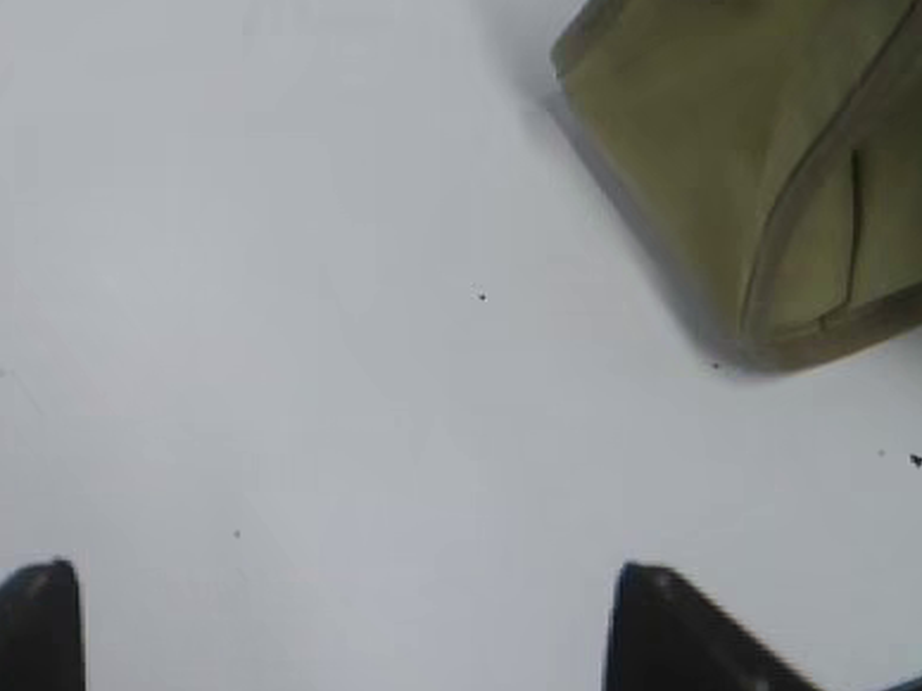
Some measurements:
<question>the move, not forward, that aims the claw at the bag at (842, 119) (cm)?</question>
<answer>Right by 14.1 cm; up by 1.3 cm</answer>
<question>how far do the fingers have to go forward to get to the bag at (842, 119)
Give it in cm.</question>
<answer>22.5 cm</answer>
